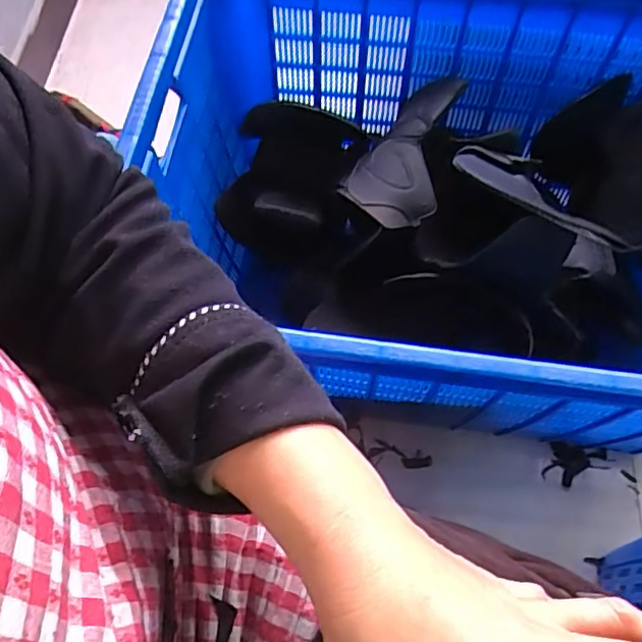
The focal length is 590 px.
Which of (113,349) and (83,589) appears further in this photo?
(113,349)

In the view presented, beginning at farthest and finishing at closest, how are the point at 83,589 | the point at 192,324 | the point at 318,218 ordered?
the point at 318,218 → the point at 192,324 → the point at 83,589

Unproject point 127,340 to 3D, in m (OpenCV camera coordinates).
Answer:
(-0.088, 0.009, 0.270)

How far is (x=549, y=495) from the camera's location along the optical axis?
83.1 centimetres

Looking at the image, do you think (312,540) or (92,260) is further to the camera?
(92,260)

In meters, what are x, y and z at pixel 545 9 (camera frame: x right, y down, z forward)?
(0.281, -0.389, 0.740)

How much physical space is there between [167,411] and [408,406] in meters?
0.609

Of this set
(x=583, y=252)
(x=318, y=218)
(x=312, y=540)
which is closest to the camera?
(x=312, y=540)

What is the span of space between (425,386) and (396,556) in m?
0.400

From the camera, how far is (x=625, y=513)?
2.666 ft

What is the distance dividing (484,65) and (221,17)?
0.357m

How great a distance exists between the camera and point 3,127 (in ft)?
0.750

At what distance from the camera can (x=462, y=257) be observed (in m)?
0.659

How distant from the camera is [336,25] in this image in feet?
2.584

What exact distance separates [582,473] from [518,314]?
0.930ft

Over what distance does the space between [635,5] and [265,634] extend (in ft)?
2.735

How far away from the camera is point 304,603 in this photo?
33.5cm

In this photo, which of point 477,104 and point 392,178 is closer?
point 392,178

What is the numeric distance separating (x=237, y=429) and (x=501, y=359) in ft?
0.988

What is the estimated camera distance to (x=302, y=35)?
804 millimetres

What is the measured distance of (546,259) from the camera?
64.1cm

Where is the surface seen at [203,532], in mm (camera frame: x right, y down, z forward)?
(-69, 124, 346)

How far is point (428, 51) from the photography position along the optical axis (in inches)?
31.49
